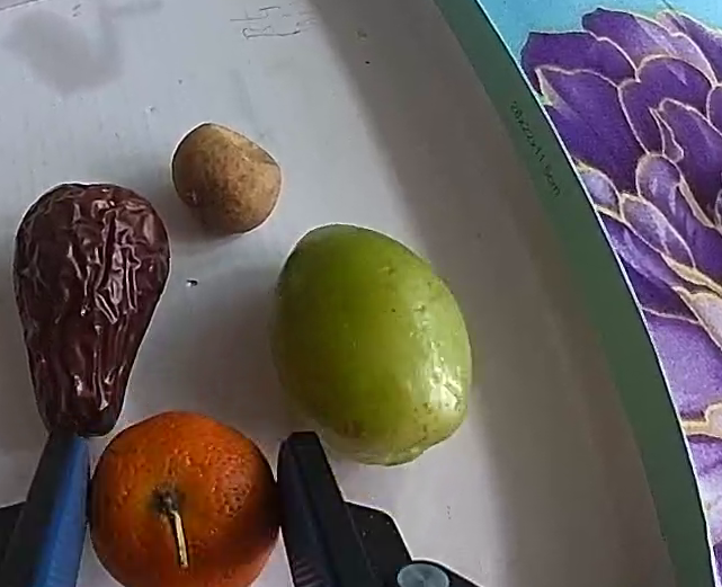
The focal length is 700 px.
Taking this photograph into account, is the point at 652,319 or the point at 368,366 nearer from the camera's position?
the point at 368,366

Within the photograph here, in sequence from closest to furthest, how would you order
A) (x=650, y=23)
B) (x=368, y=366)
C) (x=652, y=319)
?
1. (x=368, y=366)
2. (x=652, y=319)
3. (x=650, y=23)

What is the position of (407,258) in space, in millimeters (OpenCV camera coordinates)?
(9, -7, 135)

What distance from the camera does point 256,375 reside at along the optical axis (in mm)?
155

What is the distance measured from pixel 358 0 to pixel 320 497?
16.2cm

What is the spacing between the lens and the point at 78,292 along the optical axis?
0.426ft

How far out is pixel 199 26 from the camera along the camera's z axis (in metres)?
0.195

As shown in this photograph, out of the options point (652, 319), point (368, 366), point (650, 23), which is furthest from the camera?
point (650, 23)

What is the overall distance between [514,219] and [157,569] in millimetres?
122

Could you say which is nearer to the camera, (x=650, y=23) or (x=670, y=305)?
(x=670, y=305)

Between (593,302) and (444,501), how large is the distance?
57 mm

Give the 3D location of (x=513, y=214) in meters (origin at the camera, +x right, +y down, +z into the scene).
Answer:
(0.041, -0.020, 0.179)

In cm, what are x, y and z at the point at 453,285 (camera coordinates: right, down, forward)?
(2.3, -0.2, 17.0)

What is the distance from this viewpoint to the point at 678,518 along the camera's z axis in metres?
0.136

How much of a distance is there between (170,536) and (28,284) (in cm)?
6.3

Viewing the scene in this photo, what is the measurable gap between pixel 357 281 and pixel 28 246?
6.9cm

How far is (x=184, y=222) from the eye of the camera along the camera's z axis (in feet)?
0.552

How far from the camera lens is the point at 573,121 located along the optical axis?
19.5cm

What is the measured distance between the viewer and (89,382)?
132 mm

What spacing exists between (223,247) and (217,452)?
67mm

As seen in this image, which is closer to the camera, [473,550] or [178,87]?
[473,550]

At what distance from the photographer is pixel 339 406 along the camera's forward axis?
0.425 ft

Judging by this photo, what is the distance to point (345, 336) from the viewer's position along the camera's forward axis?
12.9cm
